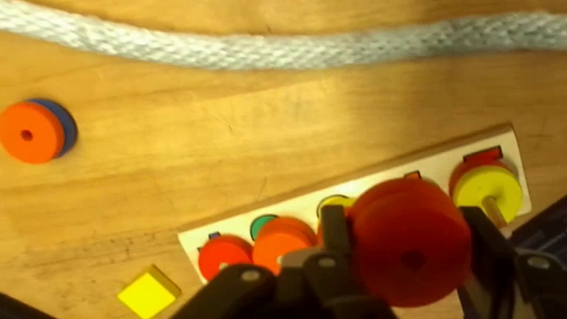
Which one is more in the foreground, pixel (254, 292) or pixel (507, 199)? Answer in a sentence.
Answer: Pixel (254, 292) is closest.
Please tell me the depth of pixel (564, 223) as seen from the camera. Tell me briefly.
Answer: About 0.29 m from the camera.
Pixel (439, 105): less than 0.7 m from camera? Reply YES or NO.
Answer: YES
Straight-line distance, pixel (11, 85) to pixel (507, 199)? Tell me briefly.
Answer: Looks like 0.30 m.
Please tell me the depth of pixel (11, 85) as seen from the camera. Answer in a sentence.
Answer: The camera is 0.32 m from pixel (11, 85).
What is the distance between the camera and pixel (32, 306)? Tell me briefly.
Answer: Depth: 0.39 m.
How far from the camera would you say pixel (195, 84) is? Tell me briefly.
Answer: About 0.30 m.
